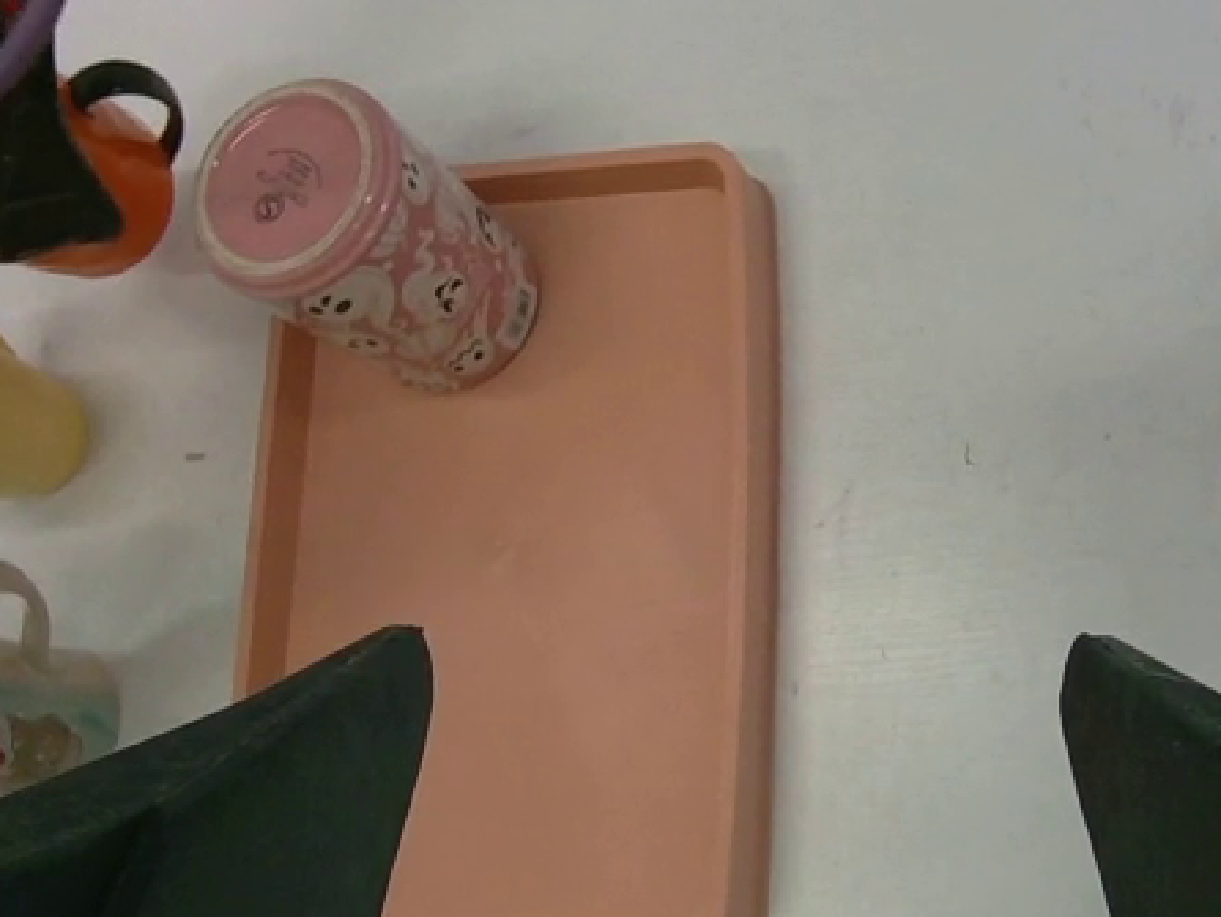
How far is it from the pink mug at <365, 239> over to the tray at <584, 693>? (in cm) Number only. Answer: 19.5
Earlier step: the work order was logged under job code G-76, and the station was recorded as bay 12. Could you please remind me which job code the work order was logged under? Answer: The work order was logged under job code G-76.
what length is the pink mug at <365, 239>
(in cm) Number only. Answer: 13.7
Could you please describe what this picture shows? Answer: A pink ghost-patterned mug sits upside down at the corner of an orange-pink tray on a white surface, with other mugs and objects along the left side and dark gripper fingers at the lower edges.
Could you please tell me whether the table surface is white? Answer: Yes, it is white.
